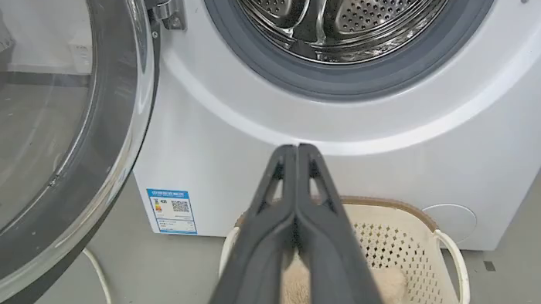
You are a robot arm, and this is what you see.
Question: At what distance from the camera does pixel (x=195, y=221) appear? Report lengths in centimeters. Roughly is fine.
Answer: That's 66 cm.

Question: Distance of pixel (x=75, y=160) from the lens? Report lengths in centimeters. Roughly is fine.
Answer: It's roughly 35 cm from the lens.

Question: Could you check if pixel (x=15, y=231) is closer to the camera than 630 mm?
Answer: yes

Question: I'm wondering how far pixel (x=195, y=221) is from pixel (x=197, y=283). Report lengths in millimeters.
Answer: I get 102 mm.

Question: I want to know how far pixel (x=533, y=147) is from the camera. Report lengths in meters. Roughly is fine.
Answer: Estimated at 0.48 m.

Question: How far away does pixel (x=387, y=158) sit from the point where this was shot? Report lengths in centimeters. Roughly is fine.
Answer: 53 cm from the camera.

